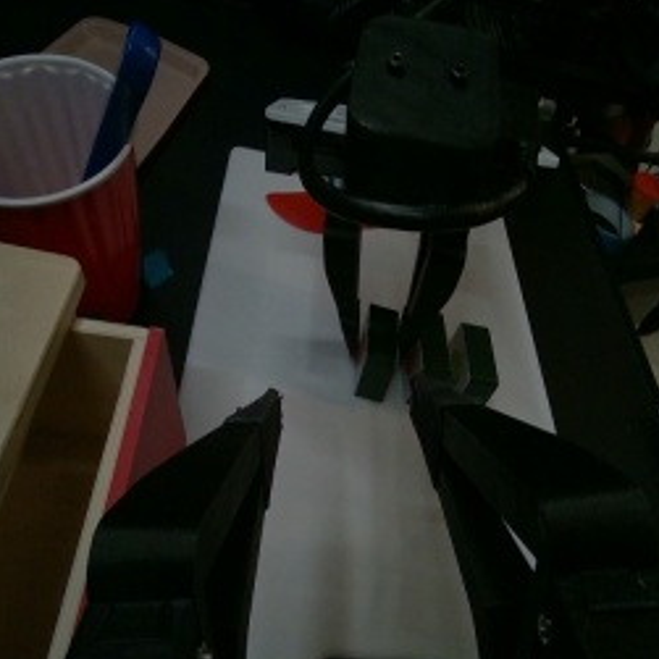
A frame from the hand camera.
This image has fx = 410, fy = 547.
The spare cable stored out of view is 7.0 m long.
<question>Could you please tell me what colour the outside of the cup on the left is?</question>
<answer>The outside of the cup is red.</answer>
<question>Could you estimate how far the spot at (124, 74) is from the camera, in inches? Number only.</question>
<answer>7.1</answer>
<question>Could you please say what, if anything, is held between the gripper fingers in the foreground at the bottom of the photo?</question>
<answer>Nothing, they are empty</answer>
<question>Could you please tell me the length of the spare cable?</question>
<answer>7.0 m</answer>
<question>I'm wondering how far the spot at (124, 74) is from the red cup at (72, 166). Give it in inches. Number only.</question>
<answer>4.3</answer>
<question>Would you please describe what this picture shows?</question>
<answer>In a dimly lit scene, a second black robot gripper reaches down to small green blocks on a white surface, with a red cup and an open wooden drawer to the left and the camera's own black gripper fingers in the foreground.</answer>
